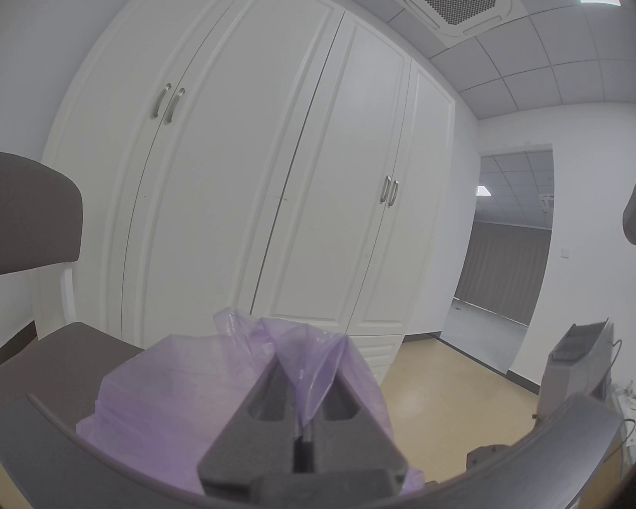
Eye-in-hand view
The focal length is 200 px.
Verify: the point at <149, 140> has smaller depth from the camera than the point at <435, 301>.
yes
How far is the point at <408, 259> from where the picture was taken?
That's 872 mm.
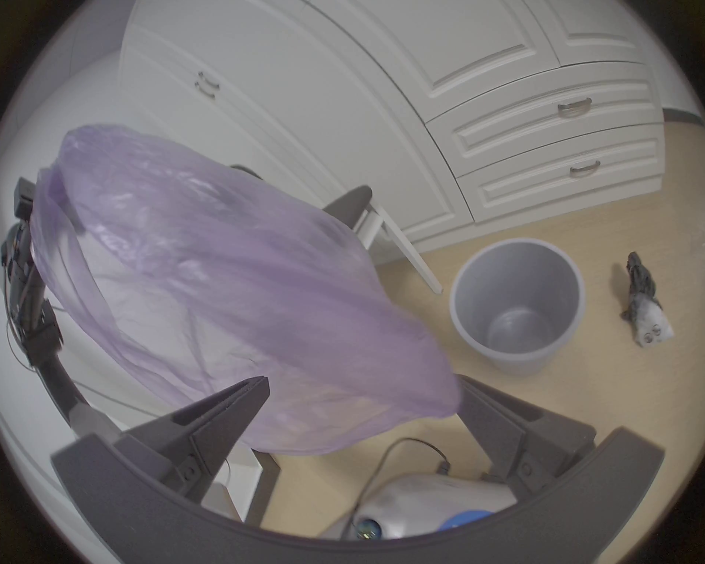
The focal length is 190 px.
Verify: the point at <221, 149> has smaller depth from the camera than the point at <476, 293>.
no
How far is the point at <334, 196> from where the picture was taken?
That's 685 mm.
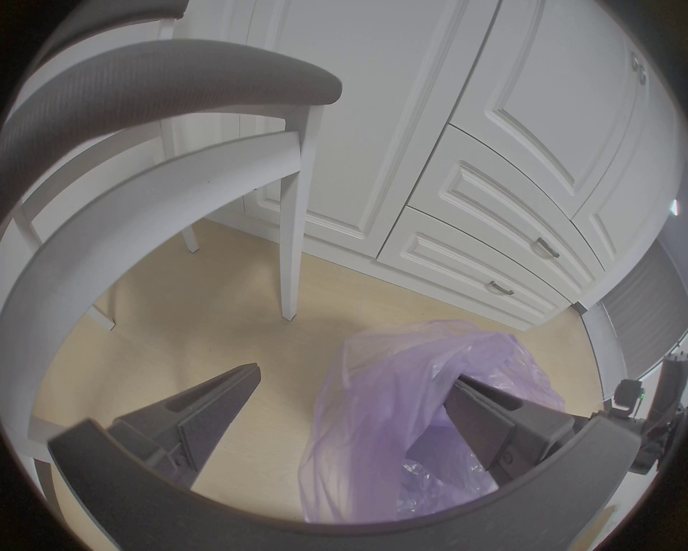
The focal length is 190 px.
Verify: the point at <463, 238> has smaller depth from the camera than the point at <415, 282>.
yes
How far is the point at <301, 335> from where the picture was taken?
That's 417 mm.
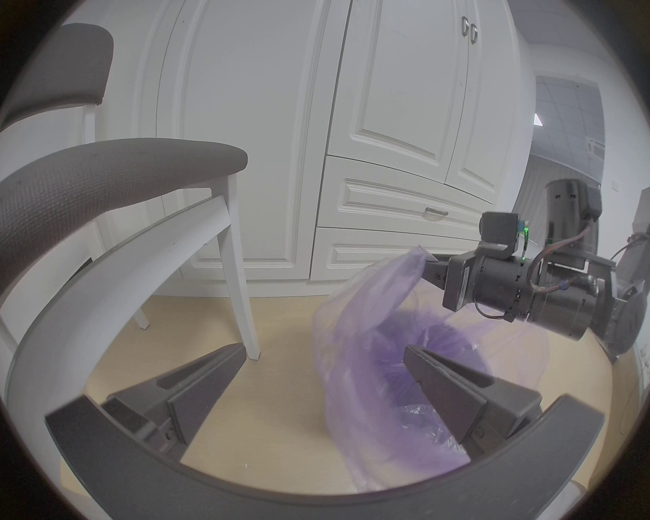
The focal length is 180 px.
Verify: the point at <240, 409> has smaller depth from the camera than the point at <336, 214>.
yes
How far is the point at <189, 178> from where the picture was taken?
That's 89 mm.
